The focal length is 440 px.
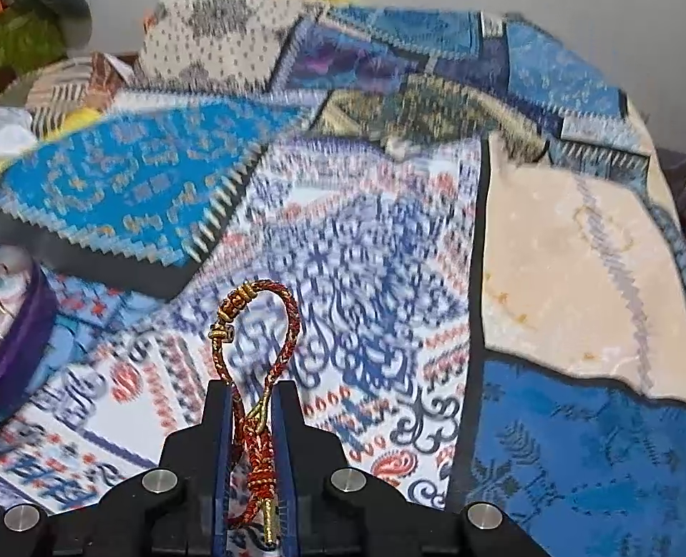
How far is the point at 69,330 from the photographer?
0.705ft

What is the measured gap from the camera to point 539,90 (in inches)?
22.47

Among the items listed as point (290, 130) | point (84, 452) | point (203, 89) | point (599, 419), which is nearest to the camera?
point (84, 452)

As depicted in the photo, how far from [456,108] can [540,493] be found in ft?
1.324

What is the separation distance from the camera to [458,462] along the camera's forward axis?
146 mm

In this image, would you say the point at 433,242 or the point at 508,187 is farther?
the point at 508,187

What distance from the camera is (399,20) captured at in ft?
2.250

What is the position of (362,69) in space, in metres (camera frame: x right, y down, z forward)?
(0.040, -0.303, 0.599)

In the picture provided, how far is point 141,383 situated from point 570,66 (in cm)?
73.6

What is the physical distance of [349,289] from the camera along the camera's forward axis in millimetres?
192

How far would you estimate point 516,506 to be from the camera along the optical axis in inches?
5.20

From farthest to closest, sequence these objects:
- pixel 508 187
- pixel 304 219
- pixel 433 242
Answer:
pixel 508 187, pixel 304 219, pixel 433 242

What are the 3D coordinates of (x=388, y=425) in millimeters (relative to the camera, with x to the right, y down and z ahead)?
(18, 53, 155)

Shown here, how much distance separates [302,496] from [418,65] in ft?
2.160

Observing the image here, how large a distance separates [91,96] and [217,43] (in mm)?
515

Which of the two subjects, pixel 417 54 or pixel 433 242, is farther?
pixel 417 54

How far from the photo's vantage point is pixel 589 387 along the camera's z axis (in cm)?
17.3

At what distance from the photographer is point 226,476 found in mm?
80

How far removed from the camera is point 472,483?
0.458 ft

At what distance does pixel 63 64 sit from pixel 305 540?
4.060 feet

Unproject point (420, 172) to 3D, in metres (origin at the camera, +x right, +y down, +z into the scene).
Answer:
(0.047, -0.061, 0.254)

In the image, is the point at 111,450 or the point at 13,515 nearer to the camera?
the point at 13,515

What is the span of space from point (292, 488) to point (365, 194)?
0.190 meters
